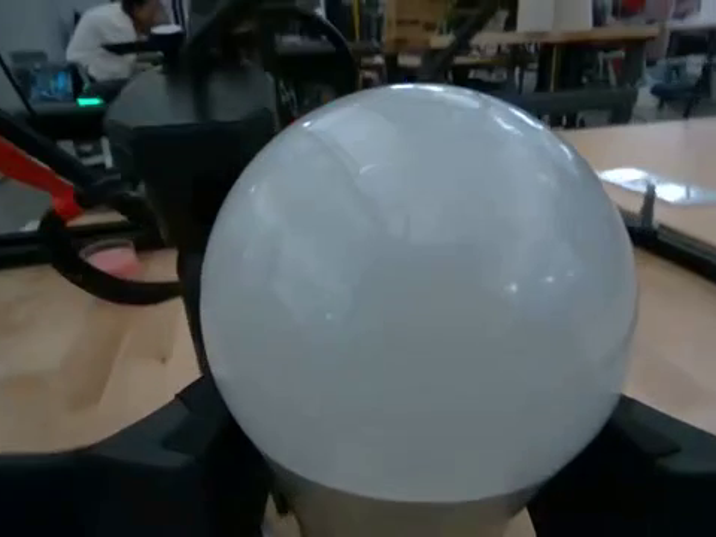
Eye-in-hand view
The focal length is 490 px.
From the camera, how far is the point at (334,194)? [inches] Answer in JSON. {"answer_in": 2.6}
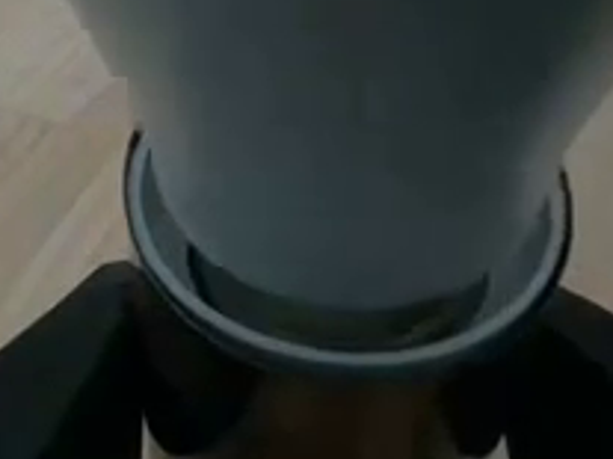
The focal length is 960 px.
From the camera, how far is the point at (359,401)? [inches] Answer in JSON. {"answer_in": 3.4}
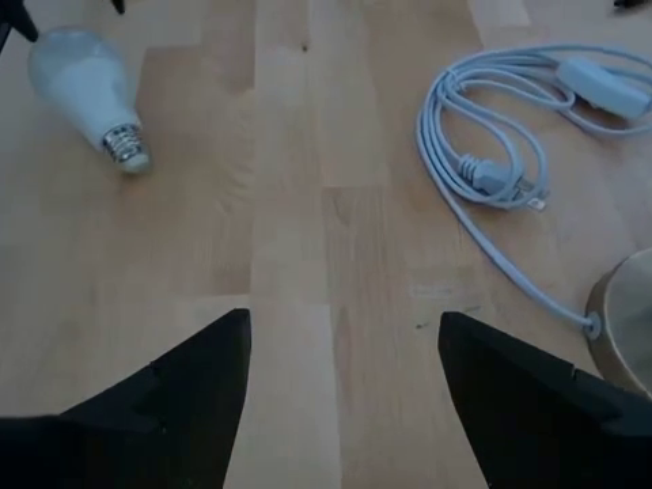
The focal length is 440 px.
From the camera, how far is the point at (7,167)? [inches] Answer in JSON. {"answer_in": 11.1}
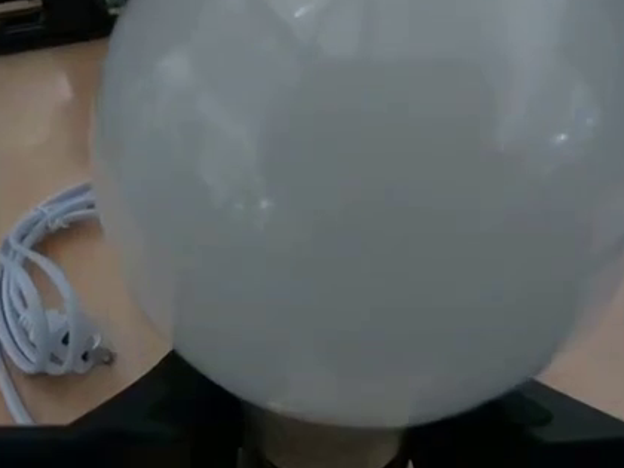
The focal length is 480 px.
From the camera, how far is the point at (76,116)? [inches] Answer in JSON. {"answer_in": 13.9}
